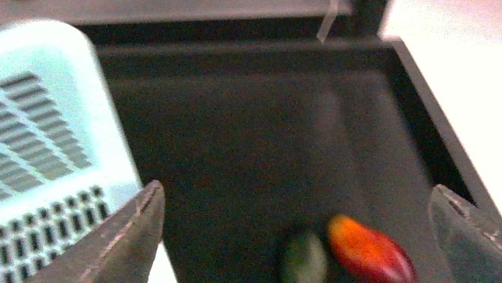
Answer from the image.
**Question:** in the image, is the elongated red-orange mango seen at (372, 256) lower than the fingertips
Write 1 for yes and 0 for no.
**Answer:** 1

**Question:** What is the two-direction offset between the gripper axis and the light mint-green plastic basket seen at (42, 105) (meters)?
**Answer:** 0.195 m left and 0.063 m down

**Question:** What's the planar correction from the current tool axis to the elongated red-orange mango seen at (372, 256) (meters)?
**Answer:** 0.120 m right and 0.290 m down

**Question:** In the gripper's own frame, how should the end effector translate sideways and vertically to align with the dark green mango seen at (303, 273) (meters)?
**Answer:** 0.033 m right and 0.297 m down

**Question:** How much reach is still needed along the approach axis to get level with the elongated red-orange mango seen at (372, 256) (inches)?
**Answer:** 8.2 in

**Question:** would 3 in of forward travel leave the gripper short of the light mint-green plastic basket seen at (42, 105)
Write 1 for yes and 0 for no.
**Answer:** 1

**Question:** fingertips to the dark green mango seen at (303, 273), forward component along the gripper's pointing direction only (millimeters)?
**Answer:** 188 mm

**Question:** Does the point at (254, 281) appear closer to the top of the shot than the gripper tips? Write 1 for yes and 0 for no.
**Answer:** 0

